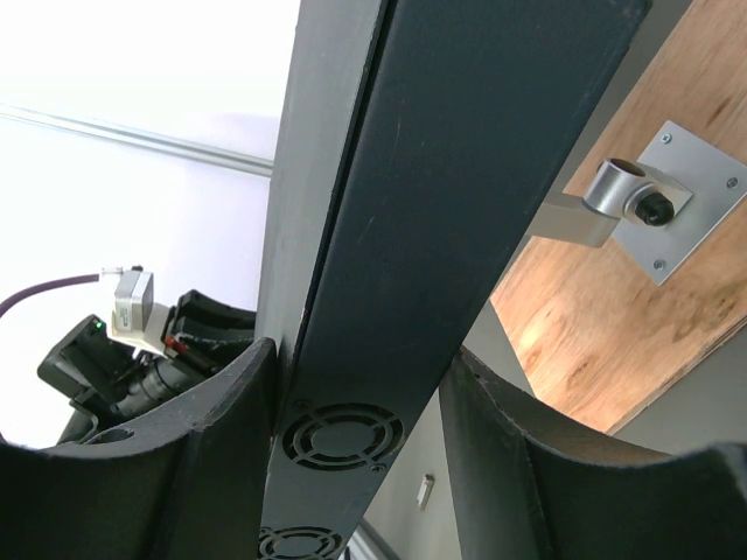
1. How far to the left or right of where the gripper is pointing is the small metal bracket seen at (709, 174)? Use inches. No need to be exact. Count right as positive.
10
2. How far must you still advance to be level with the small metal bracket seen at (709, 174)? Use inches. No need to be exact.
8
